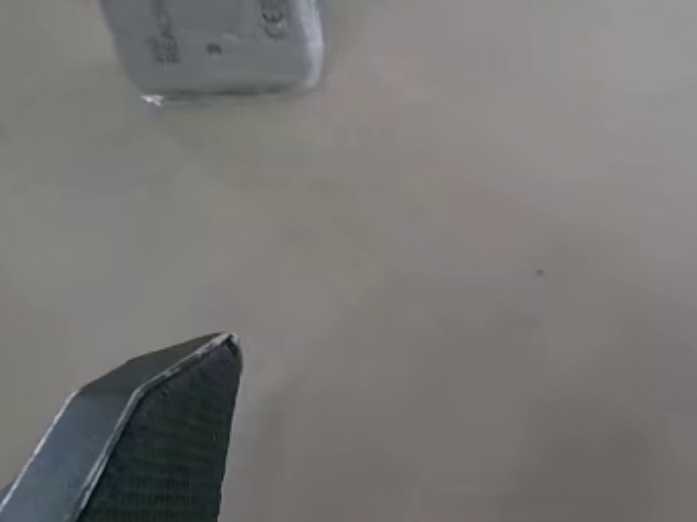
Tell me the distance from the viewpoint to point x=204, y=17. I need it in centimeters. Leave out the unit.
17.7
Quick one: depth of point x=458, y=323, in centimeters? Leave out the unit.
13.2
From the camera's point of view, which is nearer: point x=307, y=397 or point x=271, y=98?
point x=307, y=397
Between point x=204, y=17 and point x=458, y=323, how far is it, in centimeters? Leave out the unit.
9.0
